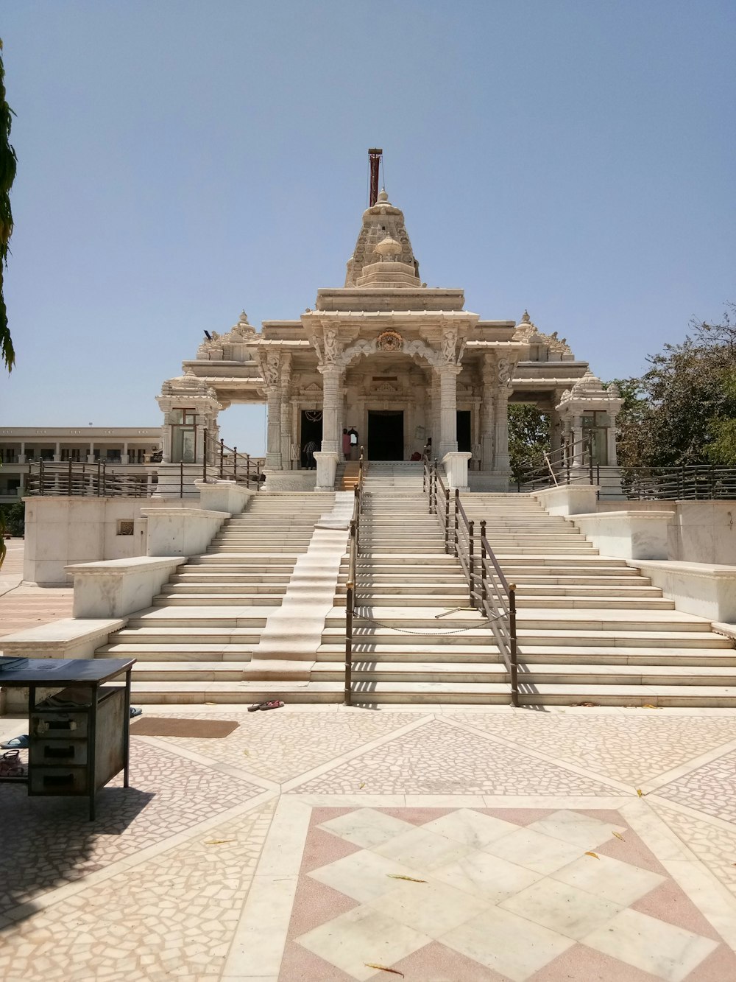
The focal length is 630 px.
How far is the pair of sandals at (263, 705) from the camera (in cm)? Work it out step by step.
Edge pixels: (247, 709), (284, 702)
True size ≈ 40.1 cm
Size in pixels = sqrt((284 - 247)^2 + (709 - 702)^2) = 38 px
Distance = focal length * true size / size in pixels = 630 * 40.1 / 38 = 664.8 cm
